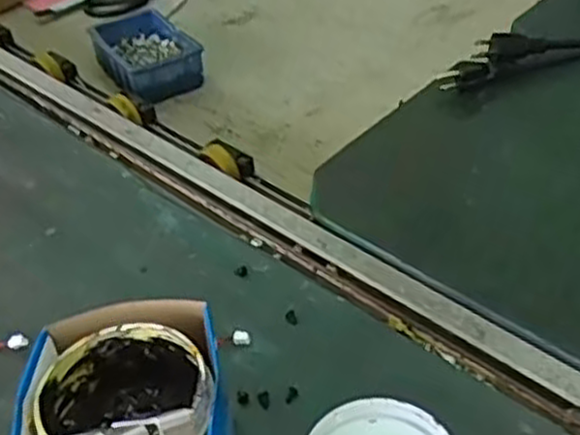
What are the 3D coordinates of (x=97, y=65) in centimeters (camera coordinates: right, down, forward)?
(-23.5, -18.5, 94.7)

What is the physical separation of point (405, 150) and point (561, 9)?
12.97 inches

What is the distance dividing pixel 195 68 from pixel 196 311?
52.1 cm

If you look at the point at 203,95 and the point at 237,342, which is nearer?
the point at 237,342

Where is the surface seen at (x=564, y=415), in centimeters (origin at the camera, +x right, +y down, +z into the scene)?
(16.3, 11.7, 45.8)

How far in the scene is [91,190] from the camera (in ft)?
2.19

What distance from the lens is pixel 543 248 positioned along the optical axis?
549mm

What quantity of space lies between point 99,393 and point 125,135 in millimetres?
333

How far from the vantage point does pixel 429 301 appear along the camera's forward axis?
0.53m

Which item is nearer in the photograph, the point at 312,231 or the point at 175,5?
the point at 312,231

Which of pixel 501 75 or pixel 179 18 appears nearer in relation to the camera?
pixel 501 75

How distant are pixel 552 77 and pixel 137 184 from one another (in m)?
0.38

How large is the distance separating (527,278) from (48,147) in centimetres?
44.5

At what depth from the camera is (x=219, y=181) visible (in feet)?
2.11

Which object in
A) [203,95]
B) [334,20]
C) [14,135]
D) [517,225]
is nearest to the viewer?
[517,225]

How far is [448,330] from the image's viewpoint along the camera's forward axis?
0.51m

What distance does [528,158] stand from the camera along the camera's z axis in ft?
2.04

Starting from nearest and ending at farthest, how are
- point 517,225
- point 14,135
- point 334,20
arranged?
point 517,225 → point 14,135 → point 334,20

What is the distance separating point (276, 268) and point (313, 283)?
3.3 cm

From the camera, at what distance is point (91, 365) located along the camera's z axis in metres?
0.42

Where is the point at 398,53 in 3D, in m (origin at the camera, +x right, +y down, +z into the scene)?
(0.131, -0.198, 0.932)

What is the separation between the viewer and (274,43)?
1016 millimetres

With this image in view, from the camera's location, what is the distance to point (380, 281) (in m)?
0.55
